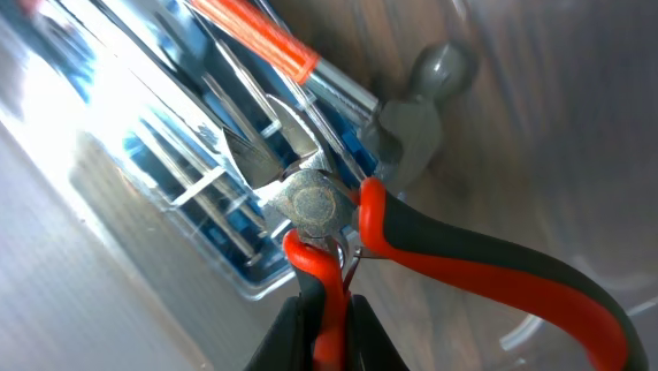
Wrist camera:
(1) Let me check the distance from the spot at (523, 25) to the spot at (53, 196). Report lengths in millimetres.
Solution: about 189 mm
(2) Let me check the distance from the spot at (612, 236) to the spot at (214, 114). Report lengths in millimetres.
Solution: about 166 mm
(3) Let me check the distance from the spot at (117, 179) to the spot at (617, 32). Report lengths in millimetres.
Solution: about 191 mm
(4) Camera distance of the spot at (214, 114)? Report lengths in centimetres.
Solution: about 12.6 cm
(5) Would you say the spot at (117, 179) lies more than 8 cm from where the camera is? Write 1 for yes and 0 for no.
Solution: 1
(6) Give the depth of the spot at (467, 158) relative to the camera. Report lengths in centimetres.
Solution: about 14.4 cm
